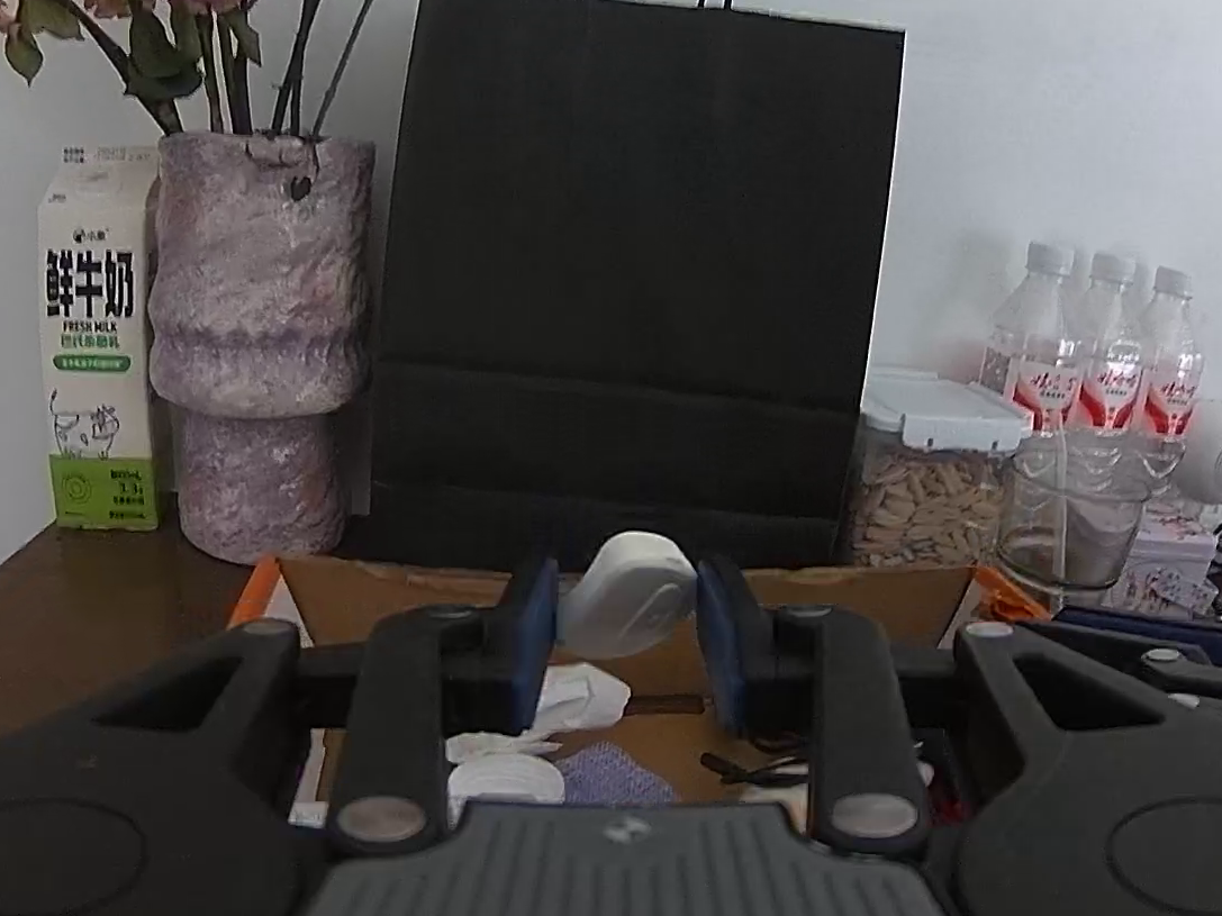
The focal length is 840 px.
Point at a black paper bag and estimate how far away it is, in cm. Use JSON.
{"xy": [639, 278], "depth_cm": 42.8}
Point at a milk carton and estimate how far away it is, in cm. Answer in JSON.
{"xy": [93, 334], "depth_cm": 42.5}
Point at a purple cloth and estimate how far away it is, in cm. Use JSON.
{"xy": [611, 773], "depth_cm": 30.1}
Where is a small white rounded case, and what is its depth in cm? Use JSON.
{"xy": [633, 604], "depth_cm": 14.4}
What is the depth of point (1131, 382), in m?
0.526
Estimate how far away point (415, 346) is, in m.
0.428
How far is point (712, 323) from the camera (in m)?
0.432
